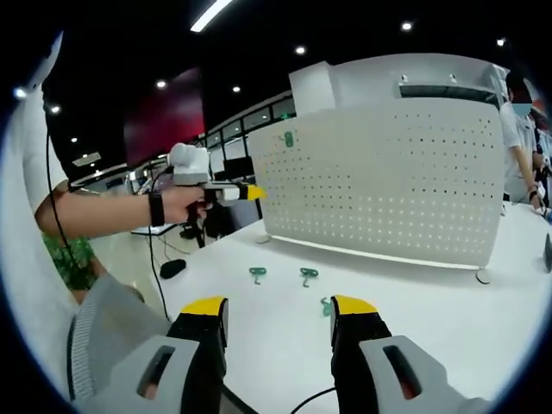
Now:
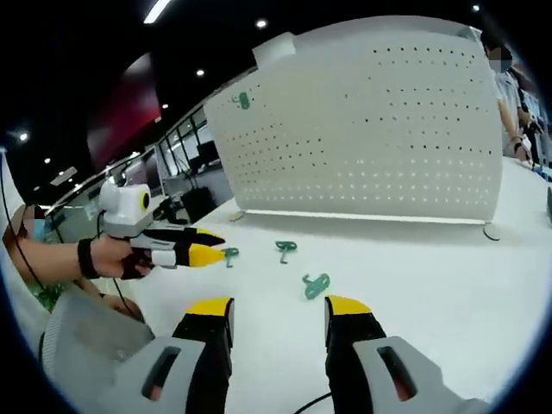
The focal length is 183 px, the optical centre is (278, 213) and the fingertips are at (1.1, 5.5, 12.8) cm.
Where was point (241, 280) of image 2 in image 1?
[266, 297]
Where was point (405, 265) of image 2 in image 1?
[403, 298]
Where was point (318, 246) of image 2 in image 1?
[334, 276]
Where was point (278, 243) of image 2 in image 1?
[302, 269]
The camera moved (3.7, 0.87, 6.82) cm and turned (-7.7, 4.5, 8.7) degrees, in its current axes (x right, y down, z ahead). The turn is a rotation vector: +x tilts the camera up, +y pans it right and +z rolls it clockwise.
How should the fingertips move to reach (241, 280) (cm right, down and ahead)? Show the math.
Same point in image 1: (266, 297)
Lens distortion: too large to triangulate
Estimated depth ≈ 30.5 cm
Right of the camera ≈ -6.6 cm
Down from the camera ≈ 12.1 cm
From the fingertips = (right, down, depth) − fingertips = (-6.6, 12.1, 30.5) − (1.1, 5.5, 12.8) = (-7.7, 6.6, 17.7) cm
Between the fingers? no
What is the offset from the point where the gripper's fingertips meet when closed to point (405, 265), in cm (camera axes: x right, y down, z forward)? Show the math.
Same point in image 1: (403, 298)
Lens distortion: too large to triangulate
Estimated depth ≈ 22.2 cm
Right of the camera ≈ 19.5 cm
Down from the camera ≈ 8.0 cm
From the fingertips = (right, down, depth) − fingertips = (19.5, 8.0, 22.2) − (1.1, 5.5, 12.8) = (18.4, 2.5, 9.4) cm
Between the fingers? no
